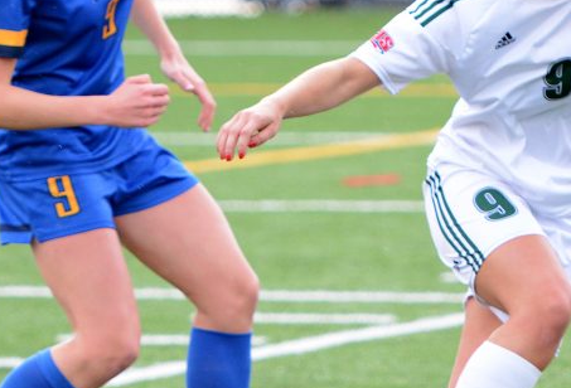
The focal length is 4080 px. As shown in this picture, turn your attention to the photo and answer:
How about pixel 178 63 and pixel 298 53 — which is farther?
pixel 298 53

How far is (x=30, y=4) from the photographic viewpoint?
9547 millimetres

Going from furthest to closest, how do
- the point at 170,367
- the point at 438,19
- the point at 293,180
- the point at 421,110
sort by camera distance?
the point at 421,110, the point at 293,180, the point at 170,367, the point at 438,19

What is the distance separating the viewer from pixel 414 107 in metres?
27.9

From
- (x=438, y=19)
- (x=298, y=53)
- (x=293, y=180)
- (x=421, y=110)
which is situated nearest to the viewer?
(x=438, y=19)

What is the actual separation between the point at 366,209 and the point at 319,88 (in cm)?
1171

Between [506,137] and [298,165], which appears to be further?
[298,165]

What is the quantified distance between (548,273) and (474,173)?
443 mm

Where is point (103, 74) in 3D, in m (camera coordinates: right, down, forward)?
(-0.45, -0.29, 10.11)

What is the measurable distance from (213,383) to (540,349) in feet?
5.26

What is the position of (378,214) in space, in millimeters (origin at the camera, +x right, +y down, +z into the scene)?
(462, 103, 20198)

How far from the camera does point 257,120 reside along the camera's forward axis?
8.42 m

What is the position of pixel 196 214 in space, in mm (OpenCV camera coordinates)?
(-224, 52, 10218)

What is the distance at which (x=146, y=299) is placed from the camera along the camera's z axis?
1673 cm

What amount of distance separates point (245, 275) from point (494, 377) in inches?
62.1

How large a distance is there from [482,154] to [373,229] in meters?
10.2

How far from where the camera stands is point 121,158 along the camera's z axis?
10.1 m

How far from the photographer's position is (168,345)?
15.0 meters

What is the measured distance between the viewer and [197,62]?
3299cm

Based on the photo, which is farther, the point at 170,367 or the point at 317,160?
the point at 317,160

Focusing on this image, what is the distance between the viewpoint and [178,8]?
4207 cm

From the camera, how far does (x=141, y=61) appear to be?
106 feet

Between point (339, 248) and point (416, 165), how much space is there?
454 cm
